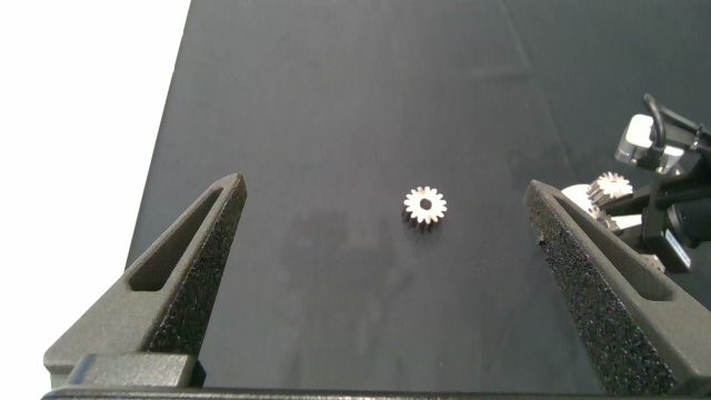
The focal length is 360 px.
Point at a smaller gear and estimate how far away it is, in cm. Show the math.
Pixel: (611, 187)
Edge pixels: (603, 174), (613, 199)
Size in the image = sqrt((613 - 603)^2 + (199 - 174)^2) = 27 px
Physical size: about 3.5 cm
Depth = focal length * physical size / size in the image = 360 * 3.5 / 27 = 46.7 cm
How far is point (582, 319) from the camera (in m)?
0.093
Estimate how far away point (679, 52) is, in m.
0.630
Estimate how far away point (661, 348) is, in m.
0.068
